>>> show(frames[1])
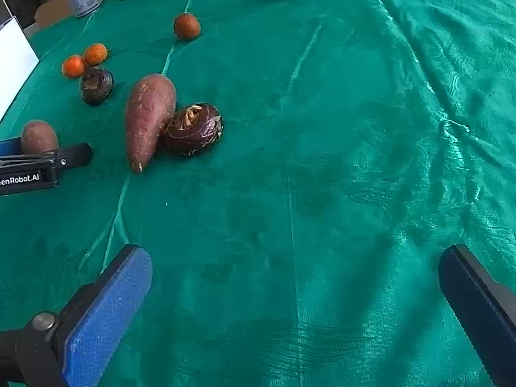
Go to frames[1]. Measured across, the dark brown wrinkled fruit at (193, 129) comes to 4.5 cm.
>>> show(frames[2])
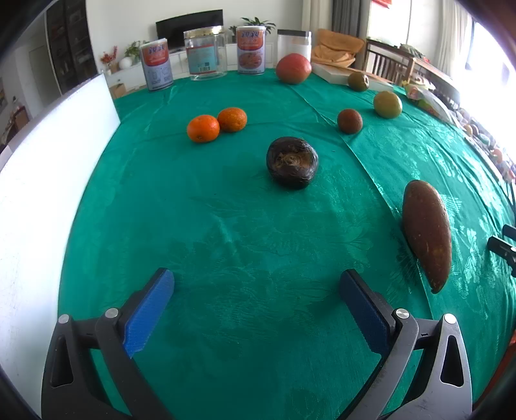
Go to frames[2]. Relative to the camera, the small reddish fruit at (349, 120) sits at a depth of 19.5 cm.
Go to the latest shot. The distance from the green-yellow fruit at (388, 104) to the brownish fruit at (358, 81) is 13.4 cm.
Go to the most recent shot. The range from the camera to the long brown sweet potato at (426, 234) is 10.0 cm.
